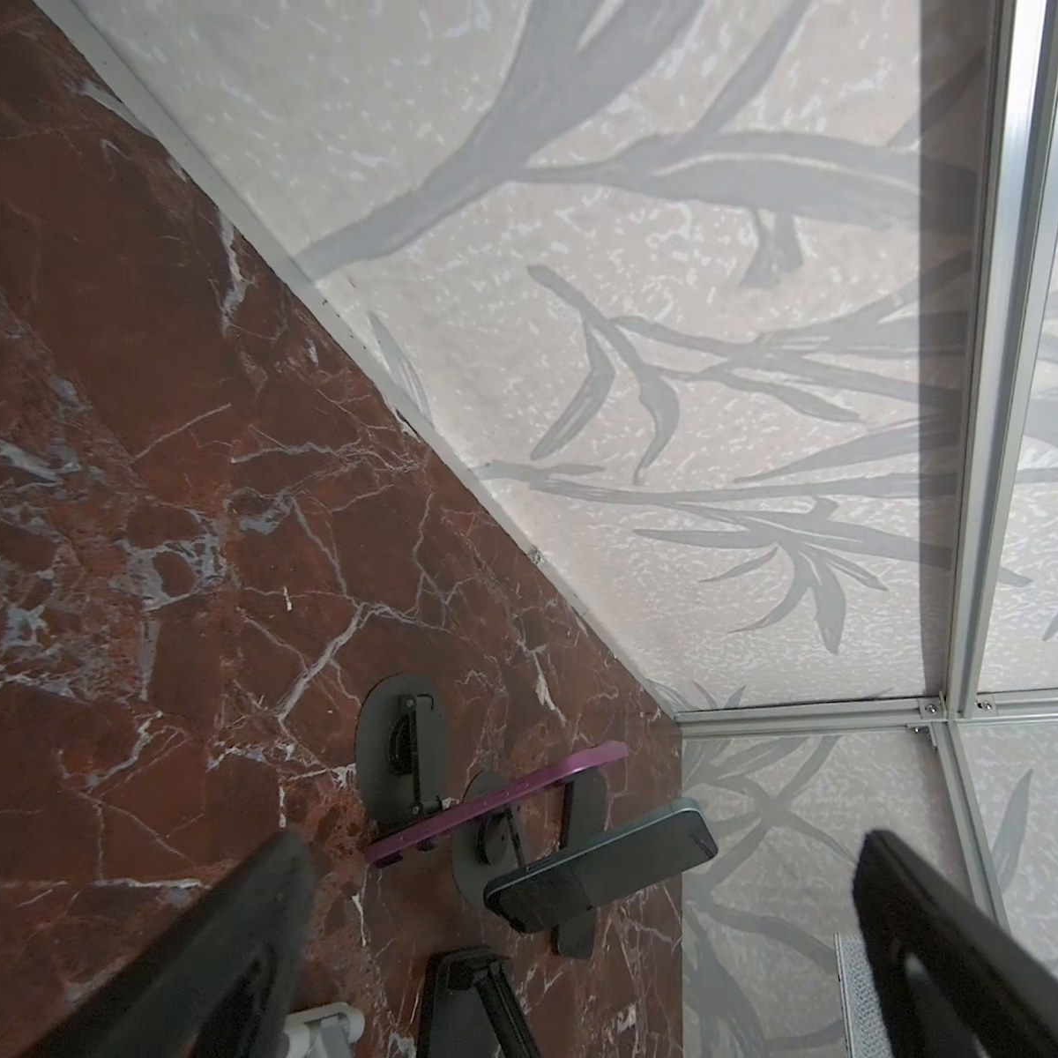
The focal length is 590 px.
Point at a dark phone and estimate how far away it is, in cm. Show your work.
Location: (666, 843)
Edge pixels: (499, 914), (706, 824)
Size in pixels = √((706 - 499)² + (914 - 824)²) = 226 px
Actual size ≈ 14.6 cm
Distance = focal length · actual size / size in pixels = 590 · 14.6 / 226 = 38.1 cm
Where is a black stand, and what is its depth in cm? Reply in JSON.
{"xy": [472, 1011], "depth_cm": 38.7}
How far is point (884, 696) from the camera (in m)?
0.852
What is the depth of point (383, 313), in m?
0.412
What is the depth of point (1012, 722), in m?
0.792
